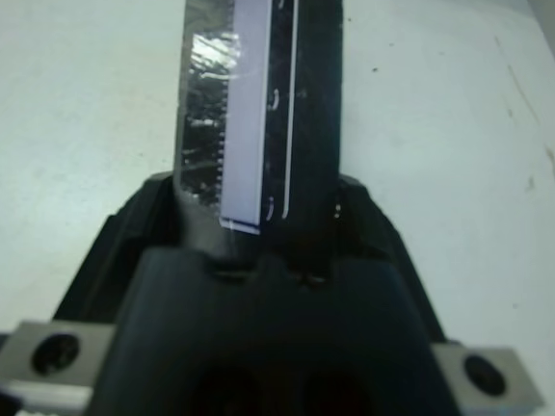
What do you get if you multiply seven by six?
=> Seven times six is forty-two.
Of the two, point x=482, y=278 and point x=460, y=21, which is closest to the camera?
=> point x=482, y=278
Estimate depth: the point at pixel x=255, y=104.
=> 10.1 centimeters
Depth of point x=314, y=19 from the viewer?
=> 11.1 centimeters
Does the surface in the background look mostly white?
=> Yes, it's mostly white.
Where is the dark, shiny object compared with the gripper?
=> The dark, shiny object is between the two fingers of the gripper.
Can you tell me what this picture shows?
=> A black gripper is seen up close around a dark, shiny object with a pale stripe, with a whitish, slightly marked surface behind it.
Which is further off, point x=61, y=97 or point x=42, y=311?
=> point x=61, y=97
